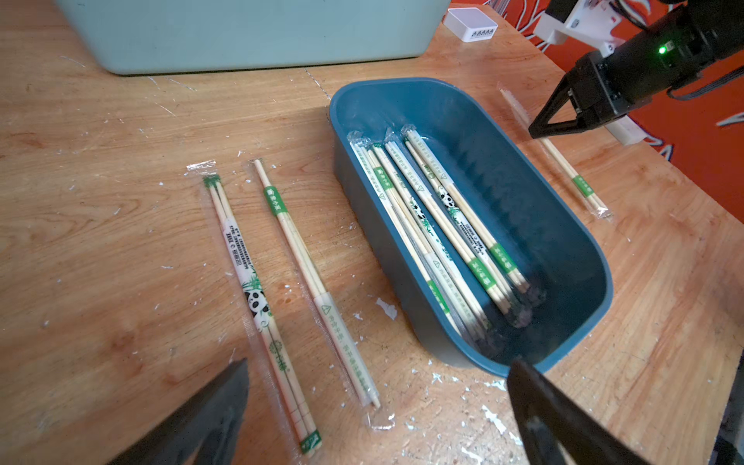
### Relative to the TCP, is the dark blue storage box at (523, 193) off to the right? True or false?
true

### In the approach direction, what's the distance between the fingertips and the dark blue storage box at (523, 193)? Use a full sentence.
Measured along the approach axis, the fingertips are short of the dark blue storage box at (523, 193) by 174 millimeters.

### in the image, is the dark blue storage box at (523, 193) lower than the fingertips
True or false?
False.

